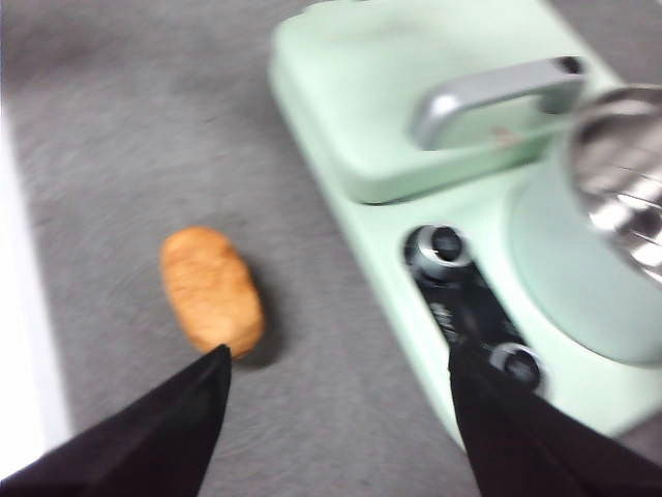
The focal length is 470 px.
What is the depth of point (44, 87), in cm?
40.7
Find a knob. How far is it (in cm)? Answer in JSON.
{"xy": [440, 256], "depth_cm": 29.5}
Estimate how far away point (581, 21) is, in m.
0.580
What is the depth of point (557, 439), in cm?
7.6
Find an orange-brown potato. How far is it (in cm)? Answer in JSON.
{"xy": [212, 294], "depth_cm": 29.3}
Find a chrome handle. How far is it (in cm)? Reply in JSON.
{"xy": [557, 78], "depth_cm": 31.3}
